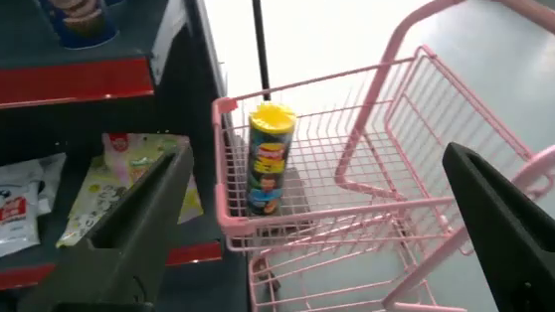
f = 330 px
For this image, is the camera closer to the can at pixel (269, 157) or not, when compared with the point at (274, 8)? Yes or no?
yes
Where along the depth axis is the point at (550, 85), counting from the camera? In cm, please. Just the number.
211.9
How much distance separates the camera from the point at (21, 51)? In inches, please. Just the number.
15.5
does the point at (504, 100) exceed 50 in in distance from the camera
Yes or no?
yes
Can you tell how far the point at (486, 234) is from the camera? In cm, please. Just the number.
9.3
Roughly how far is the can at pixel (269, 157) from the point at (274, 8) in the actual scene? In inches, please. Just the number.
101.9
